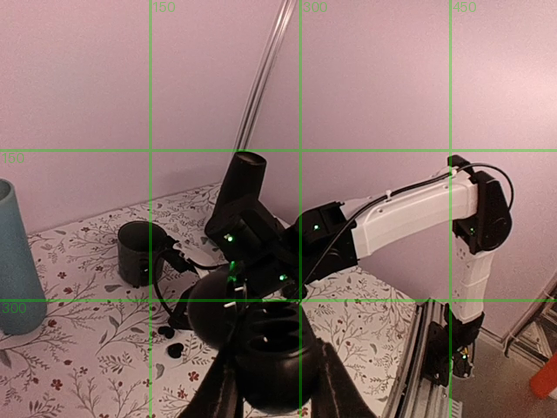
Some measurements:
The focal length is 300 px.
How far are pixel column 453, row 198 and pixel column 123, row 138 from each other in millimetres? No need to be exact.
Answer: around 621 mm
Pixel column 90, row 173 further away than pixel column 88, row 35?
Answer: yes
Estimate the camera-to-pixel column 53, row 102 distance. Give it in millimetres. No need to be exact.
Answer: around 400 mm
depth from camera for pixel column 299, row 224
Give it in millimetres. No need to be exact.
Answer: around 368 mm
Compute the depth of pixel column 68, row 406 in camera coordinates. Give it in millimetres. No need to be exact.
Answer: around 250 mm
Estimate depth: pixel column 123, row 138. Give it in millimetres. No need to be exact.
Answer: around 574 mm
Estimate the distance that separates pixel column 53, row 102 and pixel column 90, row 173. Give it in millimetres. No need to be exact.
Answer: around 183 mm
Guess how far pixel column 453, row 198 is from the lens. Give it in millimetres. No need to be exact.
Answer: around 325 mm
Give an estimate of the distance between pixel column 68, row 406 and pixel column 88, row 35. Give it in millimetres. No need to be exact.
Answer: around 571 mm
